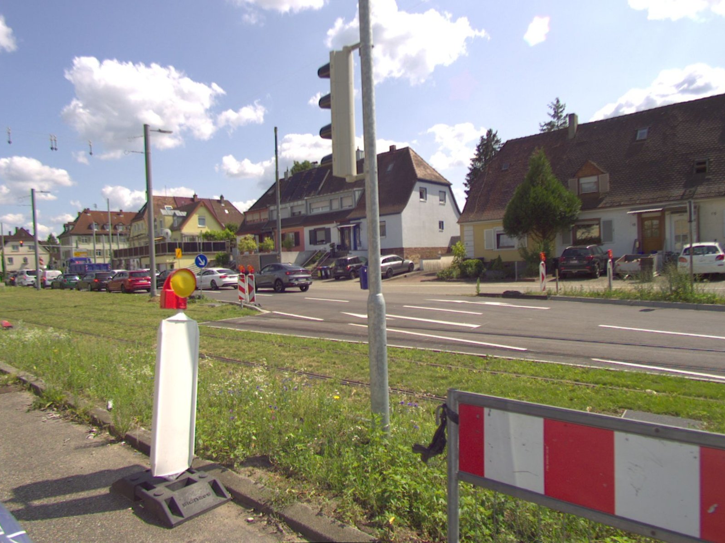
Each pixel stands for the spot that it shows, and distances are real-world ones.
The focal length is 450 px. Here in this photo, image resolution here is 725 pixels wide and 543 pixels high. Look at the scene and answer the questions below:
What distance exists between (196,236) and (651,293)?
5333 cm

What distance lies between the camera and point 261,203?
168 ft

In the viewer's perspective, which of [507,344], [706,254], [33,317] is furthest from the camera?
[706,254]

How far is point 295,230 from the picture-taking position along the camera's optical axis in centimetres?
4373

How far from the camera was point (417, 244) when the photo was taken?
121ft

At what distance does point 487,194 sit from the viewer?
32.3 meters

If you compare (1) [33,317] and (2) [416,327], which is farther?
(1) [33,317]

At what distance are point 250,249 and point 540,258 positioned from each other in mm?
29071

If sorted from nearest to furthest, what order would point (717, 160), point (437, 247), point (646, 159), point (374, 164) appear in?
point (374, 164), point (717, 160), point (646, 159), point (437, 247)

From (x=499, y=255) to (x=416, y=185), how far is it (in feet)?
32.5

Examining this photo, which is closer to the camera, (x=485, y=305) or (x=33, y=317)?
(x=485, y=305)

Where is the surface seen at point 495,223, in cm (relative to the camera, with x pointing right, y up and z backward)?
(881, 312, -3049)

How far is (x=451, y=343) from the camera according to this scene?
8.67m

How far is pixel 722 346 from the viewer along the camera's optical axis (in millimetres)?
7644

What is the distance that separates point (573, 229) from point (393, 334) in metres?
21.4

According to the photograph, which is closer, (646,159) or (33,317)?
(33,317)

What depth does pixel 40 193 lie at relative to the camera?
3812cm

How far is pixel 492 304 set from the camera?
14.7 metres

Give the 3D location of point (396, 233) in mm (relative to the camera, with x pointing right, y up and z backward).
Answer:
(2637, 2904, -35630)

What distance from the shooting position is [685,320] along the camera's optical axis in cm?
1020

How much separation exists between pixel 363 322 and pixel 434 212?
28437 mm

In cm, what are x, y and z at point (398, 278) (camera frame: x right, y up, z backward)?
(247, -50, -3110)

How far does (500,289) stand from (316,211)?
25.6 meters
